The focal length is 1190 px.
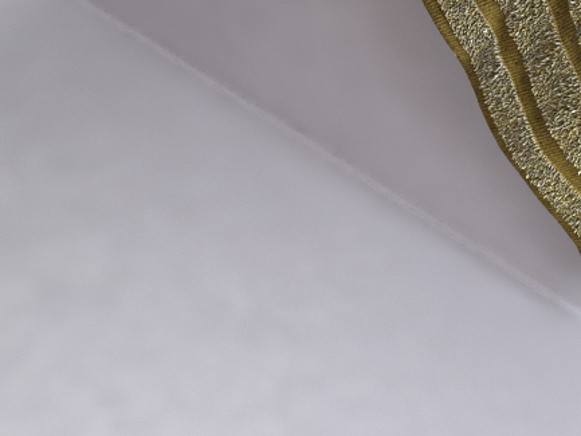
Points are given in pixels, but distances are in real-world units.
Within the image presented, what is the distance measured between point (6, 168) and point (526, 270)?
2.52 ft

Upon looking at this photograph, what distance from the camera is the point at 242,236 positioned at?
171 centimetres

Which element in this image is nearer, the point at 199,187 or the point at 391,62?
the point at 391,62

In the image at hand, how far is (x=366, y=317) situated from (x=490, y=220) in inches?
9.0

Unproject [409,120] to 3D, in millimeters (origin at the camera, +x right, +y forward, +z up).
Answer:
(167, 1690, 138)

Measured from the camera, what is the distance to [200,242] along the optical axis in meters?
1.69

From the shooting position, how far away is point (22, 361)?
152 centimetres

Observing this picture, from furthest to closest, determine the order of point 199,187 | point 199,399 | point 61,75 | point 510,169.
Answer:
point 61,75 > point 199,187 > point 510,169 > point 199,399

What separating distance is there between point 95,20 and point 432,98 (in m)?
0.66

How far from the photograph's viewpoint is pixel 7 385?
149 centimetres

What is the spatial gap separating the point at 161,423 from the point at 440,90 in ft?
1.89

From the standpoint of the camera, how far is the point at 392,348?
5.26 ft

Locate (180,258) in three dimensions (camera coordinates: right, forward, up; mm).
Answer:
(-155, 1667, -56)

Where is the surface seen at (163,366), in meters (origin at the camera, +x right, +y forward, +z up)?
(-0.17, 1.54, -0.19)

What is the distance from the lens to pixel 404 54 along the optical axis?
5.34 feet

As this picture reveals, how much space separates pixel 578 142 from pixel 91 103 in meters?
0.78

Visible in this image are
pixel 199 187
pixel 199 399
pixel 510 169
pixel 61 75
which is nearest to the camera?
pixel 199 399

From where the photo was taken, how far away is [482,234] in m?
1.72

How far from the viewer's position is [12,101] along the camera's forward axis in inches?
72.6

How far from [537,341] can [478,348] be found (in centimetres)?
8

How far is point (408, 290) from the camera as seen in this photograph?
1676mm

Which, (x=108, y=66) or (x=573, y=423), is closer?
(x=573, y=423)

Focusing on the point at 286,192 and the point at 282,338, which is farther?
the point at 286,192
